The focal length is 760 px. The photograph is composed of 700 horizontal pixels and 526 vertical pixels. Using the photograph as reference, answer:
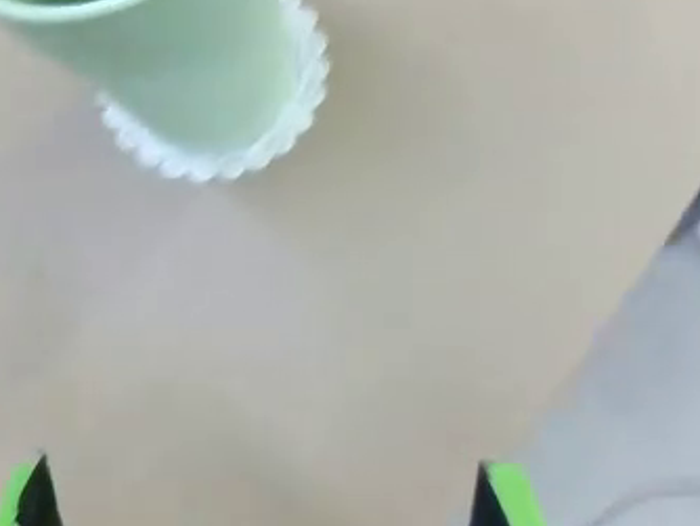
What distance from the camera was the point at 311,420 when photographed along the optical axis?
29.3 centimetres

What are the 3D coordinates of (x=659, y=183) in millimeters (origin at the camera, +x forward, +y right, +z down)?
(305, 132, -34)

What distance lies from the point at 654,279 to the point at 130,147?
1.085m

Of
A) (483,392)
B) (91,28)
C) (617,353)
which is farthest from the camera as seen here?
(617,353)

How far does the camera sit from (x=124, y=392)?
294mm

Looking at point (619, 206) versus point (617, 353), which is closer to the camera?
point (619, 206)

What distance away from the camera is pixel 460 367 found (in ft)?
0.973

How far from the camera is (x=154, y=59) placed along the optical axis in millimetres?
179

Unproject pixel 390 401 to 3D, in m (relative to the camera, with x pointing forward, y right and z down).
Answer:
(0.294, 0.017, 0.054)

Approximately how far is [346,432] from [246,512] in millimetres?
51

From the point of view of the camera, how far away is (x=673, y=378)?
3.900 ft

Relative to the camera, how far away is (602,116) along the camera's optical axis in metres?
0.308

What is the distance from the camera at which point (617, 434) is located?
1181 millimetres

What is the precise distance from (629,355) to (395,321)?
100.8cm

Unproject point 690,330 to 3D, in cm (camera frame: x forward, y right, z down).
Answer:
(119.6, 57.6, 10.9)

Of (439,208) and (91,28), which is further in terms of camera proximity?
(439,208)

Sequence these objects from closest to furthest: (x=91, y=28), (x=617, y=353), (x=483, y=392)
1. (x=91, y=28)
2. (x=483, y=392)
3. (x=617, y=353)

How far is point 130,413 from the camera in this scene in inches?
11.53

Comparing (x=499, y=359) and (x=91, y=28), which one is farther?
(x=499, y=359)

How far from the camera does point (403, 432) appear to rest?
29.3 cm

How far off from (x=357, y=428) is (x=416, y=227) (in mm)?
82

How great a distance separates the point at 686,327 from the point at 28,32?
123.2 centimetres

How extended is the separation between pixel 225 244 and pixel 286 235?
25 mm
